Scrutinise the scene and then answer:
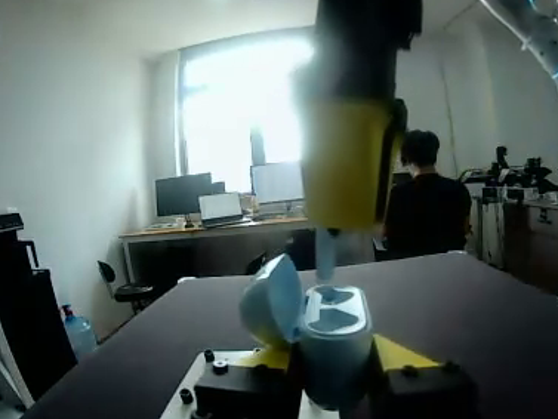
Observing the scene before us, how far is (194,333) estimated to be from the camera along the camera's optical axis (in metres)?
0.419

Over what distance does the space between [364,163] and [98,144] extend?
8.638 ft

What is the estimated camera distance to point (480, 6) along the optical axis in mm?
2030

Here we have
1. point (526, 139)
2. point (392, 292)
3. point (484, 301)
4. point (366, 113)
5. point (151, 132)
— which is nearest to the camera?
point (366, 113)

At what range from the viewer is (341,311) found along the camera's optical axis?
0.104 m

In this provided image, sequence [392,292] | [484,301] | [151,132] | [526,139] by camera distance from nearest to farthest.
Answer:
1. [484,301]
2. [392,292]
3. [526,139]
4. [151,132]

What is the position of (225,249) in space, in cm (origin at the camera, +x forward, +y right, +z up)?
(260.2, -45.5, -33.2)

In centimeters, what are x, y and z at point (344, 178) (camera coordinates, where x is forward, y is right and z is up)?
(8.7, 1.8, 0.9)

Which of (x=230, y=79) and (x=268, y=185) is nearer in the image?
(x=268, y=185)

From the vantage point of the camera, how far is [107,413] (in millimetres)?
226

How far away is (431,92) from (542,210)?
5.599 ft

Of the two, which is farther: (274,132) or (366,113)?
(274,132)

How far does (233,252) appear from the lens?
8.508ft

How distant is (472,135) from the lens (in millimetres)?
2513

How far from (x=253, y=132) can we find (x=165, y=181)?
0.931m

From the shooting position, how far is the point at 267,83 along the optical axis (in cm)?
282.0

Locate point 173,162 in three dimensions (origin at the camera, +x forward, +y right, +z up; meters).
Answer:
(2.987, -1.064, 0.471)

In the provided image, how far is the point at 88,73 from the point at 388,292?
261.1cm

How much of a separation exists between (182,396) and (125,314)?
2.473 metres

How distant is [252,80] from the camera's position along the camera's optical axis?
2.841 metres

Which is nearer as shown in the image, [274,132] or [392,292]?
[392,292]

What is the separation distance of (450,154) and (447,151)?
0.041 metres

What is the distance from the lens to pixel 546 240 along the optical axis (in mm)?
1271
